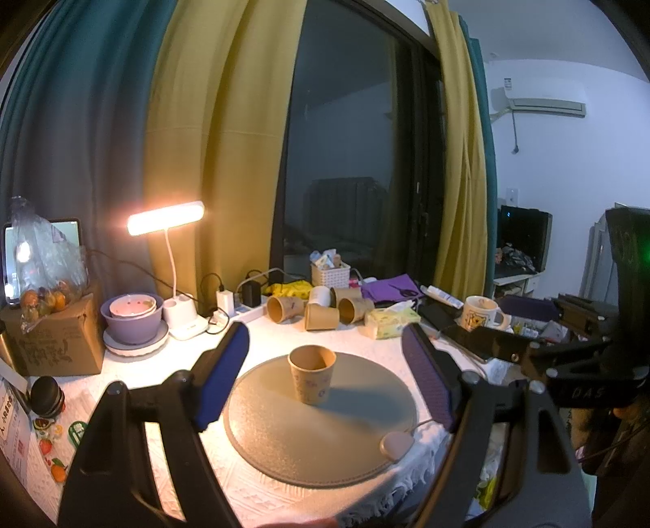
depth diff the spot at (406, 100) - the tissue pack located at (390, 323) = 58.8 centimeters.
camera range to the lit desk lamp located at (165, 217) = 37.8 centimeters.
d(the spot at (403, 75), the plate located at (137, 349)) = 172.7 centimeters.
the cartoon-printed mug located at (482, 313) vs the round grey mat located at (284, 439) nearer = The round grey mat.
Euclidean distance the tissue pack located at (390, 323) to the cartoon-printed mug located at (482, 313) = 24.3 centimeters.
estimated depth of the small pink oval puck located at (396, 444) = 26.4 centimeters.
